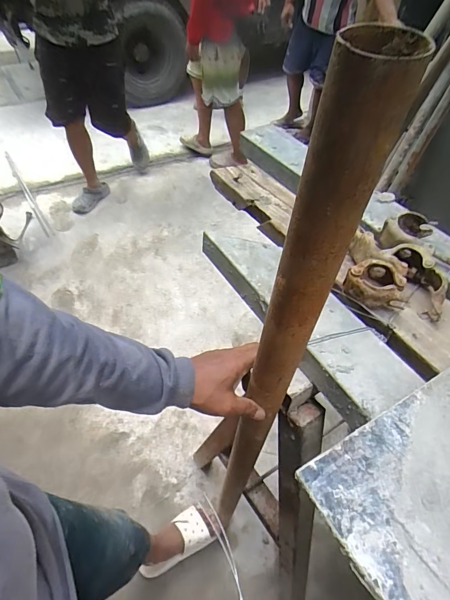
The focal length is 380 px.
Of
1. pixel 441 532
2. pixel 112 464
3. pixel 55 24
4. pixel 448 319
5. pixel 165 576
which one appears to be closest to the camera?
pixel 441 532

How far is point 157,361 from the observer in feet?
1.388

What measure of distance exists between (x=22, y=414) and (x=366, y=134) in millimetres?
1428

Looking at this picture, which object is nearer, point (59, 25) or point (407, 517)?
point (407, 517)

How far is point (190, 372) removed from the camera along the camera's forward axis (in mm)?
443

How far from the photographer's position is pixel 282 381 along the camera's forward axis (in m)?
0.426

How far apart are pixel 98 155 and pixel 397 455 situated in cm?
242.8

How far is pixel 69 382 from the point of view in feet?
1.226

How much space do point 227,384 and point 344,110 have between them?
1.058 ft

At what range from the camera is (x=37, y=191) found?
2.140 m

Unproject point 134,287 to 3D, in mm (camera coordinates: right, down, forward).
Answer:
(-416, -57, 1739)

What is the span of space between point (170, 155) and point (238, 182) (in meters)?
1.896

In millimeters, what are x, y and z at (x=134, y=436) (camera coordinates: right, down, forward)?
(-313, 471, 1300)

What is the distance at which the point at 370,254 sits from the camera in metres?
0.574

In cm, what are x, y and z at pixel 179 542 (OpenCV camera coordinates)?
(-12.4, 66.0, 102.3)

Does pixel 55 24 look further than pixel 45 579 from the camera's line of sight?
Yes

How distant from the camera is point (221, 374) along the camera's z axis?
44.3 centimetres

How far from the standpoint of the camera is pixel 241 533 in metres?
1.126

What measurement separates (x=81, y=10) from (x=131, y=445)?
153.6cm

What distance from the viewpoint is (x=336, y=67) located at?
0.195 m

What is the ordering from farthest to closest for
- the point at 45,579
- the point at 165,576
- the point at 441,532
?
the point at 165,576
the point at 45,579
the point at 441,532

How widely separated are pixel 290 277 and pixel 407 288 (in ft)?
1.222

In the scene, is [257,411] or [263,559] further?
[263,559]
